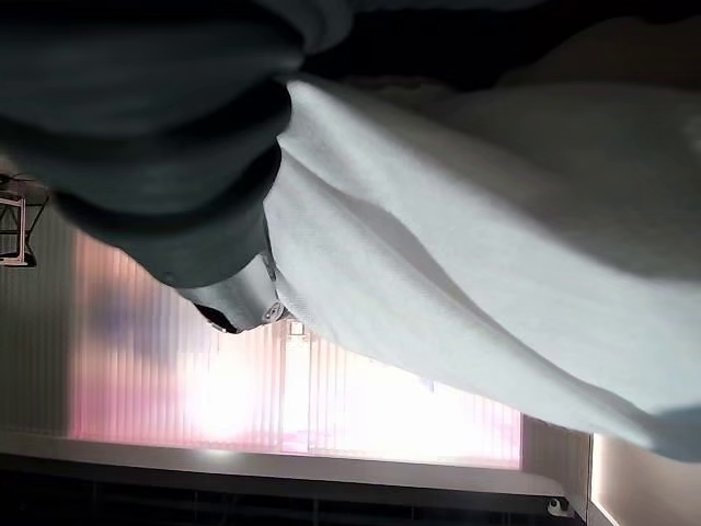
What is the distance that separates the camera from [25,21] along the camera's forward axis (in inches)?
3.13

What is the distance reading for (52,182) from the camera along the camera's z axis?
120 mm

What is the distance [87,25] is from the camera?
0.275 ft

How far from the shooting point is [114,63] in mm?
93

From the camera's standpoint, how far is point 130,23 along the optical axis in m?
0.088

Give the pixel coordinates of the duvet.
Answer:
(470, 253)
